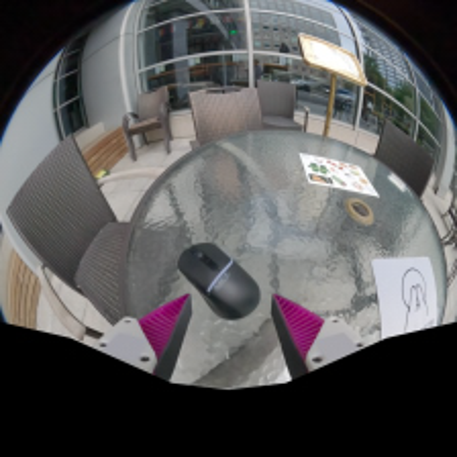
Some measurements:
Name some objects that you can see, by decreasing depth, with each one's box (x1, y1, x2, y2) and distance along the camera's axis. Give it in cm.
wooden bench: [82, 126, 129, 175], 204.7 cm
brown wicker chair: [122, 86, 171, 161], 201.8 cm
brown wicker chair: [257, 80, 310, 131], 177.1 cm
brown wicker chair: [190, 88, 263, 149], 101.4 cm
sticker sheet: [300, 153, 379, 198], 39.5 cm
tan tape roll: [345, 198, 373, 226], 29.8 cm
black computer mouse: [177, 243, 261, 320], 18.4 cm

